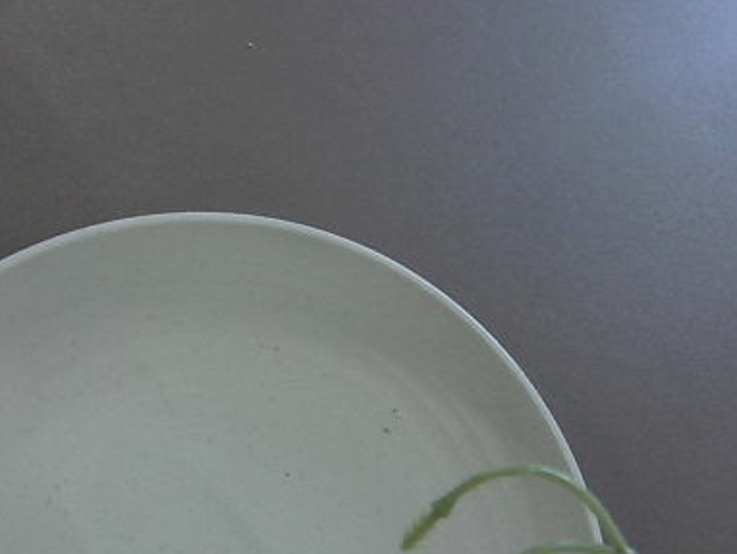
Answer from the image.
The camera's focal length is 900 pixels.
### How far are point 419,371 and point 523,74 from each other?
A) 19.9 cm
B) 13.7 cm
B

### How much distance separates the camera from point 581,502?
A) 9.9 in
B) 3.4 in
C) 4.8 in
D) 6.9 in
A

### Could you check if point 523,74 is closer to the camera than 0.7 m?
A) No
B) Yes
B

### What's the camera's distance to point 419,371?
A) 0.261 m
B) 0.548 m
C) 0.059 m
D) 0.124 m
A

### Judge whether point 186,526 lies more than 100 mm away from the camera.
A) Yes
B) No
A

